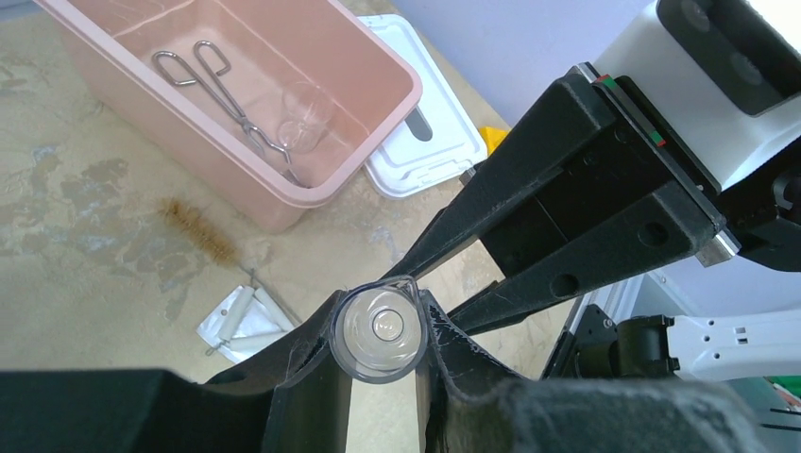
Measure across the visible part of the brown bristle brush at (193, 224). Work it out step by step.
Actual span ~ 9.5 cm
Endpoints: (163, 200), (238, 260)
Span in the image = sqrt((238 - 163)**2 + (260 - 200)**2) = 96 px
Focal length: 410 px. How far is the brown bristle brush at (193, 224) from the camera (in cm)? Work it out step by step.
Distance = focal length * actual span / span in the image = 410 * 9.5 / 96 = 40.6 cm
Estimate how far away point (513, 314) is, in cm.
14.9
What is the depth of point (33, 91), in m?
0.389
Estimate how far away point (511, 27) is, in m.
0.625
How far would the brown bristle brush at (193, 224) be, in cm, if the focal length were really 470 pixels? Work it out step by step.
Distance = focal length * actual span / span in the image = 470 * 9.5 / 96 = 46.5 cm
